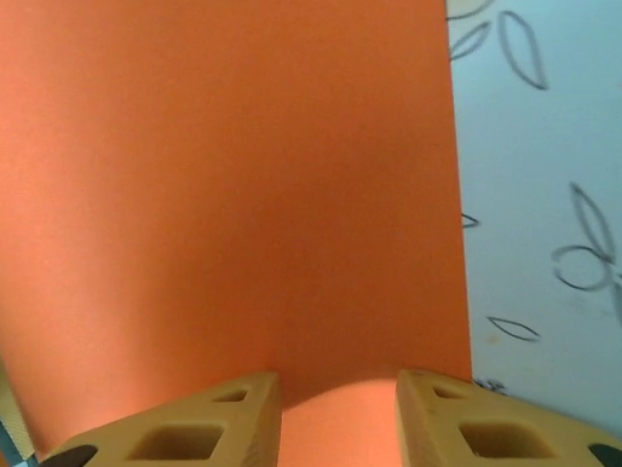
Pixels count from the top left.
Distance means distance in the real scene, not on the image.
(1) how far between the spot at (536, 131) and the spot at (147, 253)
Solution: 0.072 metres
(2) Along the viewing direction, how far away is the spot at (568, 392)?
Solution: 0.069 metres
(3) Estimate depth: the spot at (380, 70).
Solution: 0.069 metres
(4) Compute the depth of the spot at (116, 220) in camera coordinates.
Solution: 0.094 metres
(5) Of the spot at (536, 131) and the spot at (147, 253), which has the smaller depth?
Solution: the spot at (536, 131)
